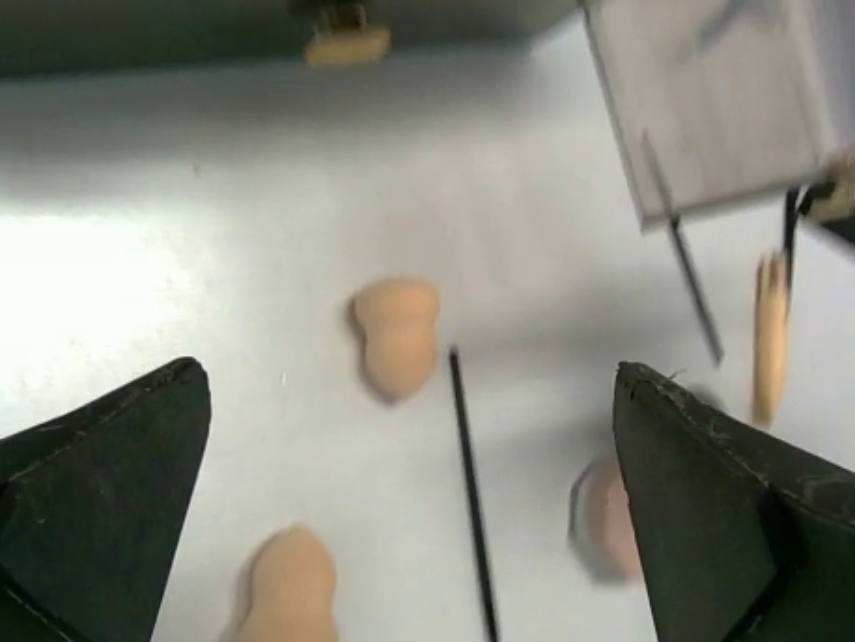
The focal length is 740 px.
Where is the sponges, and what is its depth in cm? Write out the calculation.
Pixel: (290, 626)
Endpoints: (245, 602), (333, 602)
Size in pixels = 333 - 245 = 88 px
True size ≈ 3.4 cm
Depth = focal length · true size / size in pixels = 740 · 3.4 / 88 = 28.6 cm
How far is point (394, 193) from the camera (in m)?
0.373
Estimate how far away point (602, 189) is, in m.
0.462
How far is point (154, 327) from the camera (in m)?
0.296
